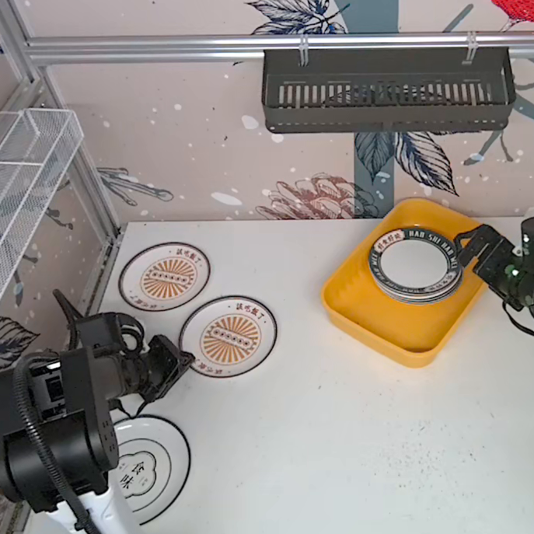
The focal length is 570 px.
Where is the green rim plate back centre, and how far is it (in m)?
(405, 297), 1.051 m
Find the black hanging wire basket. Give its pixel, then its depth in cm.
(329, 91), 95.2 cm
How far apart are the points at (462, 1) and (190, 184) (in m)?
0.642
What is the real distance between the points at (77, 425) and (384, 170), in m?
0.810
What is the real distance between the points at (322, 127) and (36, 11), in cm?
49.8
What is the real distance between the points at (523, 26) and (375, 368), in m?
0.635
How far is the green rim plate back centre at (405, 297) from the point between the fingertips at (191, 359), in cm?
40.4
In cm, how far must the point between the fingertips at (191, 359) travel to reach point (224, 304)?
12.6
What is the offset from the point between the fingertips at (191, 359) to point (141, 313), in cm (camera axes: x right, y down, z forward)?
-11.1, -7.8, 5.9
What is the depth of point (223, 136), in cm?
110.6
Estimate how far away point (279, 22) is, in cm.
94.3
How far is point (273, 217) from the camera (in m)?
1.255
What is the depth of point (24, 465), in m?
0.501
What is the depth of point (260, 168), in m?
1.171
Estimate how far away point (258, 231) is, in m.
1.248
